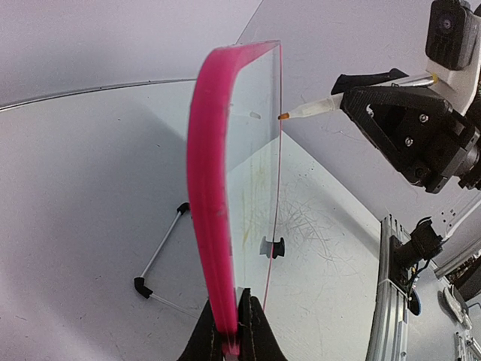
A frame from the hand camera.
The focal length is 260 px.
In the tool frame, what is the left/right and up/down move toward the pink-framed white whiteboard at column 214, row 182? Approximately 0.004 m to the left and 0.064 m up.
Checking: how far is the pink-framed white whiteboard from my camera right now? It's roughly 0.050 m from the lens.
